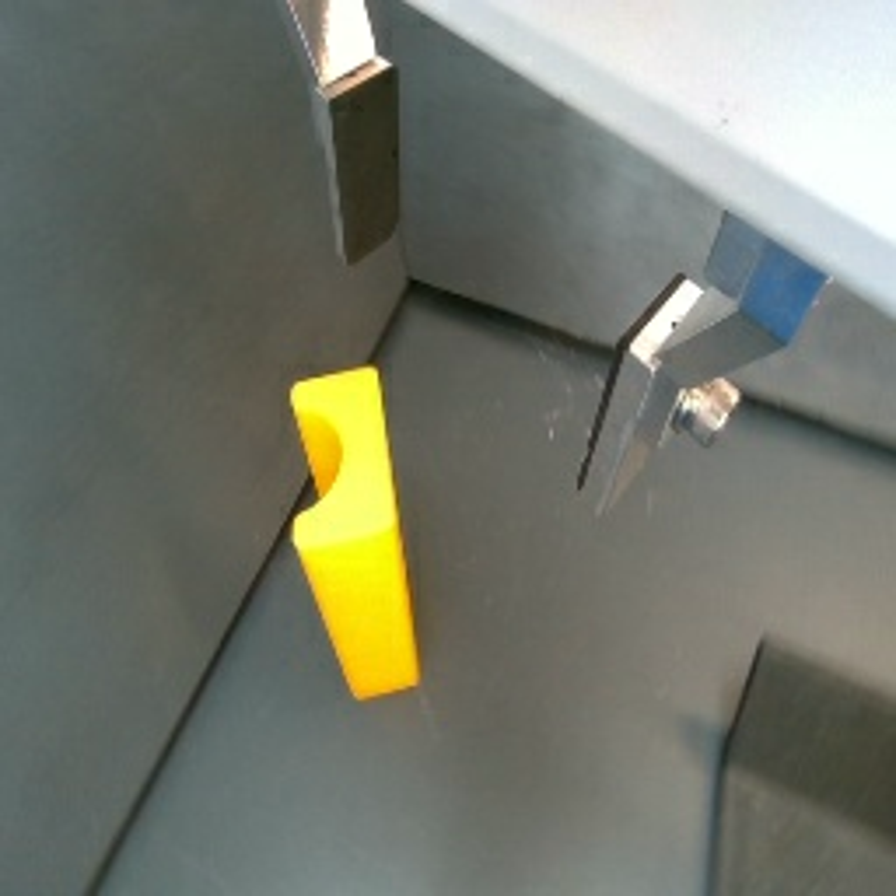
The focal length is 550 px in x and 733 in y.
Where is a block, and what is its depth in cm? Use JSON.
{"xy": [351, 547], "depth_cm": 15.7}
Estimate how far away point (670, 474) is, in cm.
28.0
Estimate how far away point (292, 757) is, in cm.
22.4
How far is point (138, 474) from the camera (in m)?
0.225
